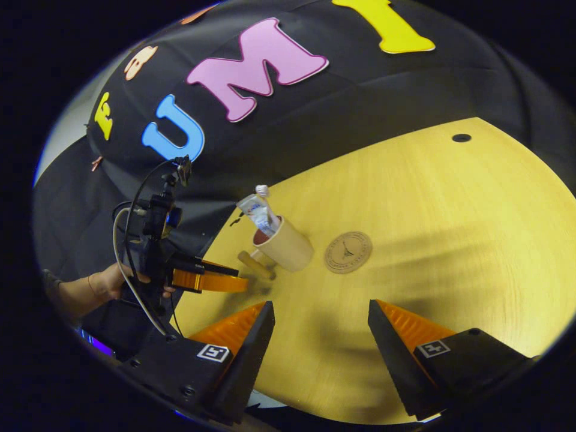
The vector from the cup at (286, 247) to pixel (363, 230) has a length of 14 centimeters.
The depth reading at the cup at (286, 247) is 33 centimeters.
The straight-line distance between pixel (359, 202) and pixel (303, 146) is 34 centimeters.
